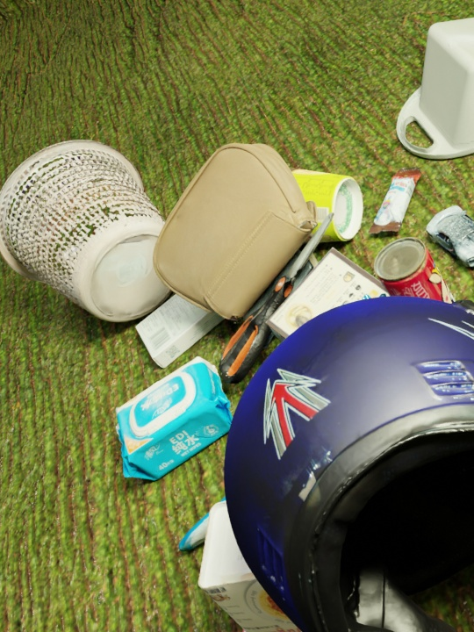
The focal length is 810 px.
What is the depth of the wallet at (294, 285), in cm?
97.2
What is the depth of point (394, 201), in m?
0.988
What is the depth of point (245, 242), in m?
0.899
